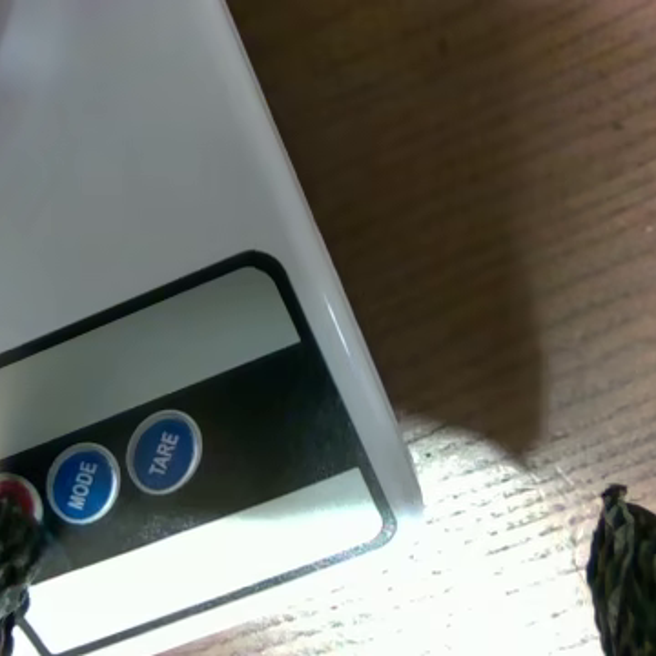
- the white scale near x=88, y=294 sideways correction: left by 31 millimetres
- the white scale depth estimate: 83 millimetres
